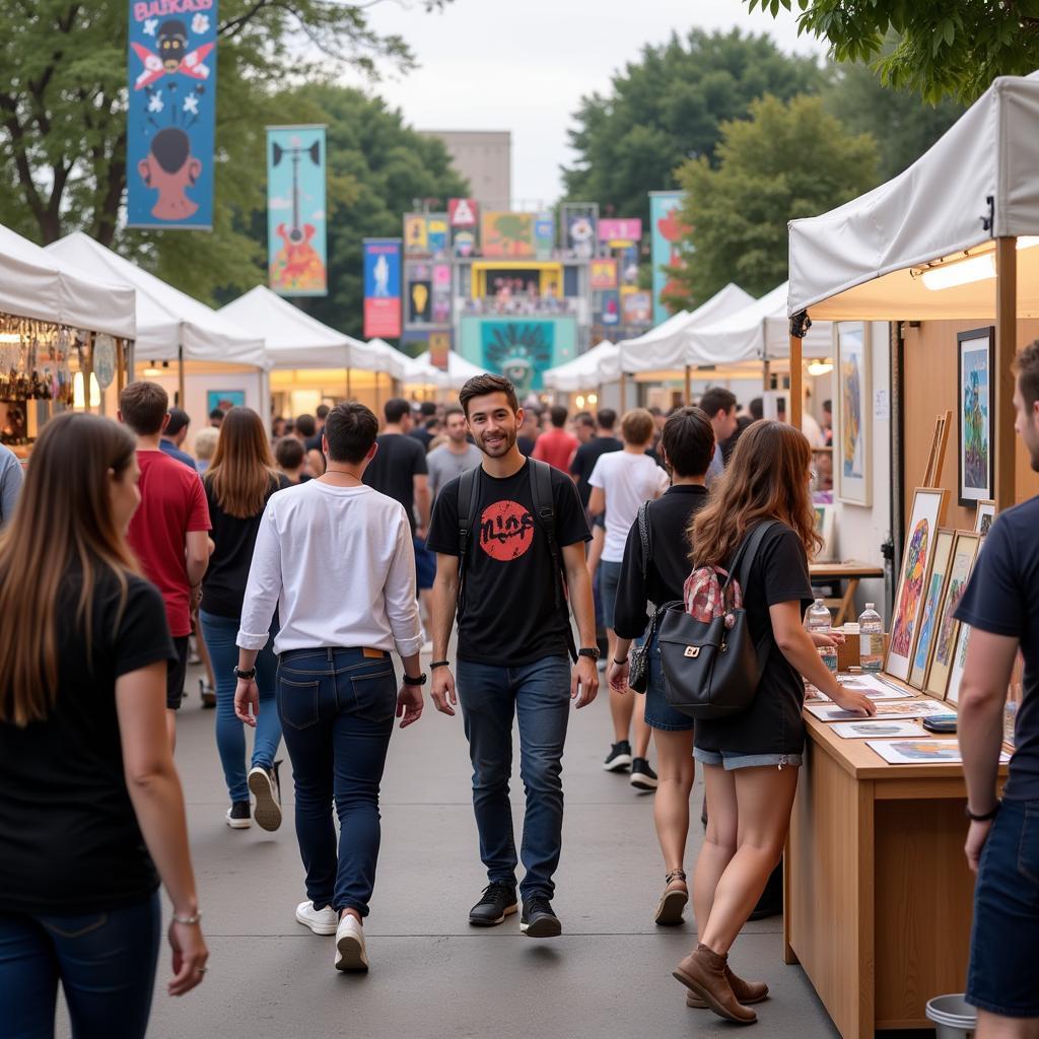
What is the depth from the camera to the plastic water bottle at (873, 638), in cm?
570.3
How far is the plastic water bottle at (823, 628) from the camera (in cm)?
558.6
